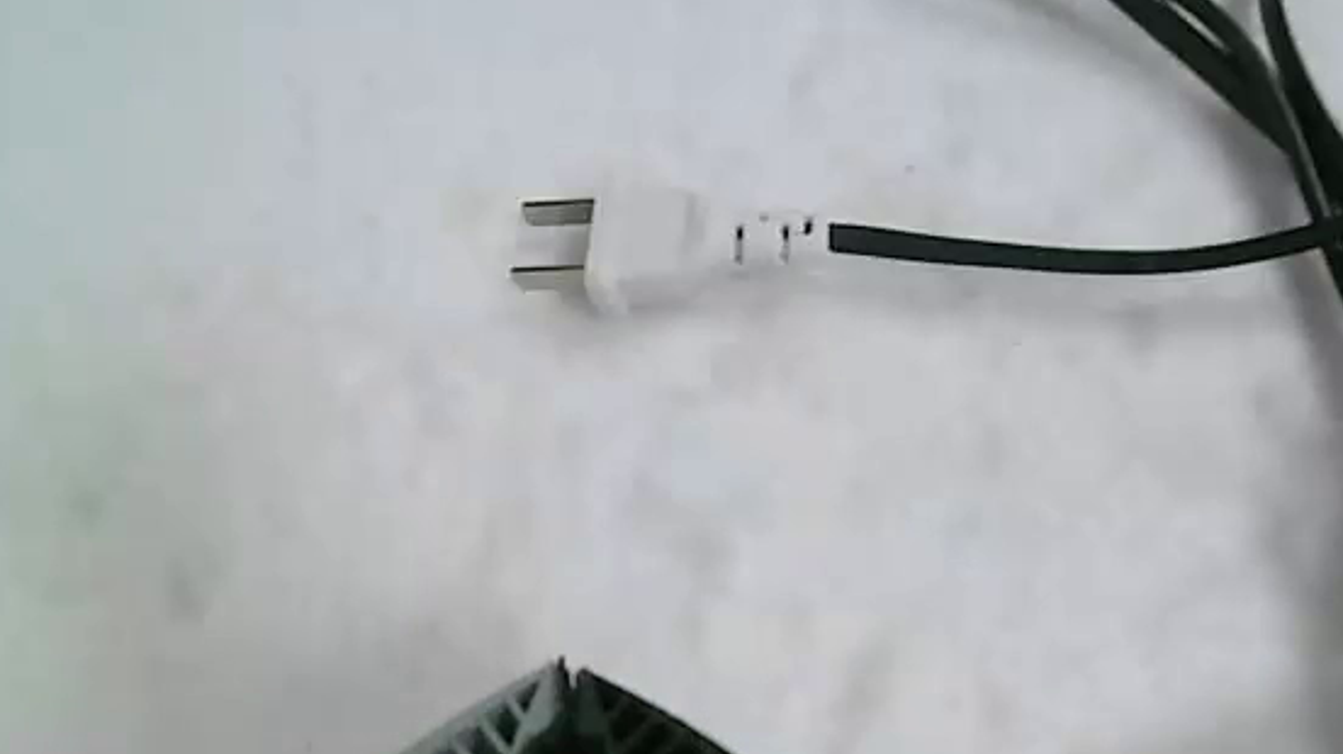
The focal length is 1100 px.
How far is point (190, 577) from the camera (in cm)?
16.5
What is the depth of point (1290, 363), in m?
0.151
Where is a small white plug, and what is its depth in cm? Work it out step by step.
Position in the image: (628, 244)
Edges: (548, 249), (825, 249)
Size in pixels = 825 - 548 = 277 px
Physical size ~ 4.2 cm
Distance from the camera = focal length * physical size / size in pixels = 1100 * 4.2 / 277 = 16.7 cm
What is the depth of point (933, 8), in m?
0.174
